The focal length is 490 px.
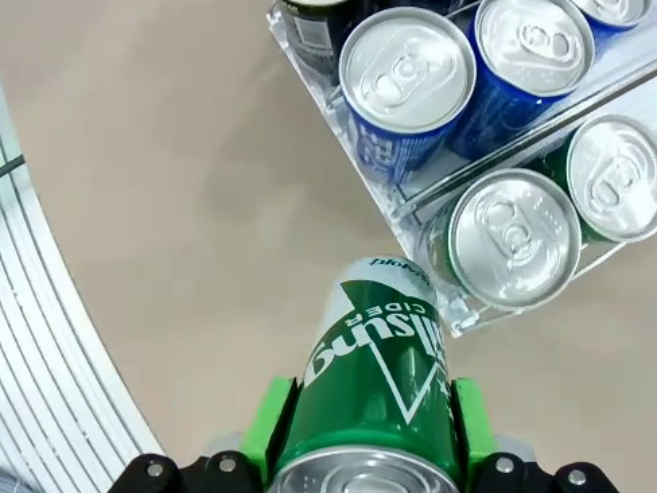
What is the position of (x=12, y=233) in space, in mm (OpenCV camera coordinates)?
(-373, -20, 487)

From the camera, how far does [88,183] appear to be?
0.34 m

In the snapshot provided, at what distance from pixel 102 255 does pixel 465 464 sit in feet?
1.01

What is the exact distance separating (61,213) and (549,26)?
0.35 metres

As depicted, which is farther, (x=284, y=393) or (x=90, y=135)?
(x=90, y=135)

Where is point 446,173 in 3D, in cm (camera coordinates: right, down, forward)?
(7.5, -4.8, 30.3)

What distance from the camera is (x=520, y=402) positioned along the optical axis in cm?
30.3

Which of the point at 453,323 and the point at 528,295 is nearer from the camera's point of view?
the point at 528,295

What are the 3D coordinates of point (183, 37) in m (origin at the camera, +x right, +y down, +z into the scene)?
(-0.110, -0.157, 0.331)

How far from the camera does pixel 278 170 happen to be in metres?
0.32

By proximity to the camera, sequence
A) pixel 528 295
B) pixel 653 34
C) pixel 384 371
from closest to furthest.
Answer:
pixel 384 371, pixel 528 295, pixel 653 34

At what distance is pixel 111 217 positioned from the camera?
33.4 cm

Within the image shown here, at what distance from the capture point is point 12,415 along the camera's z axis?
1.598 feet

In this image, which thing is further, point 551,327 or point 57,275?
point 57,275

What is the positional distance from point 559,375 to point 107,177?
356 millimetres

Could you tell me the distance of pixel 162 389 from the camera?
0.33 meters

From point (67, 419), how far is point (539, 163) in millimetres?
538

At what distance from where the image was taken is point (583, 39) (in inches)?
6.59

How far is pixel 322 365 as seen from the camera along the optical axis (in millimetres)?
130

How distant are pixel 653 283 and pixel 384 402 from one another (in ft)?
0.95

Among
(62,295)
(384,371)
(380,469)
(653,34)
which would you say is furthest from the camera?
(62,295)

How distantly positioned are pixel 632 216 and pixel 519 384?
17.5 centimetres

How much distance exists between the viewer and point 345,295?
0.555ft
